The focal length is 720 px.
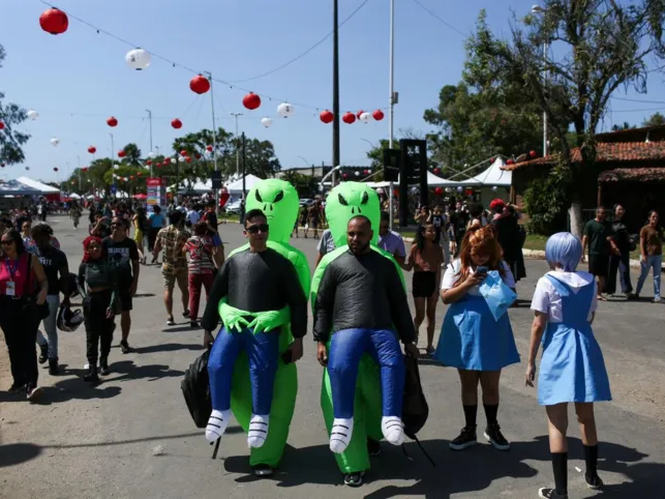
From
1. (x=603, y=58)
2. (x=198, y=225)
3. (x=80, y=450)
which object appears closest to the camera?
(x=80, y=450)

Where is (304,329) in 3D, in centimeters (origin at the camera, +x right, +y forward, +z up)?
(-19, 485, -54)

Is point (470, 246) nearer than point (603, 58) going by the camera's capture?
Yes

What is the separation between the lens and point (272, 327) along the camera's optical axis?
4810 millimetres

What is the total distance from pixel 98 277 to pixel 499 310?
4535mm

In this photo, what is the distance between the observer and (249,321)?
483 centimetres

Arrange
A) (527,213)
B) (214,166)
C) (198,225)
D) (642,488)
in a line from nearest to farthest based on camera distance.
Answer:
(642,488) → (198,225) → (527,213) → (214,166)

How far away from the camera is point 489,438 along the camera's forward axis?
526 cm

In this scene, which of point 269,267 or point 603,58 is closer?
point 269,267

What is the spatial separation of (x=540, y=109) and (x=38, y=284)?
21.9 metres

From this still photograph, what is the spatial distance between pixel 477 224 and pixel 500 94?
21467 millimetres

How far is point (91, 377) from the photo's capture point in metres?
7.44

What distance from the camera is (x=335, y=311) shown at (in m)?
4.75

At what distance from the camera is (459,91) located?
196 ft

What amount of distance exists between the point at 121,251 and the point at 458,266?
4790 mm

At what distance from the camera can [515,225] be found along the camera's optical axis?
11029 millimetres

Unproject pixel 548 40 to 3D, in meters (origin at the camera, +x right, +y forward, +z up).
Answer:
(7.47, 24.60, 7.20)

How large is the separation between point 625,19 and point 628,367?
1888cm

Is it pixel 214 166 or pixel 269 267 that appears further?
pixel 214 166

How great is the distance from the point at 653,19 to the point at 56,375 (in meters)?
21.9

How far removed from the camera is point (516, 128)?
51.0 meters

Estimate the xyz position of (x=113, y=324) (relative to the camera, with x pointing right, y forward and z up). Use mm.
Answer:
(-2377, 7817, -813)

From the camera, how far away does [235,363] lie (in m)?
5.01
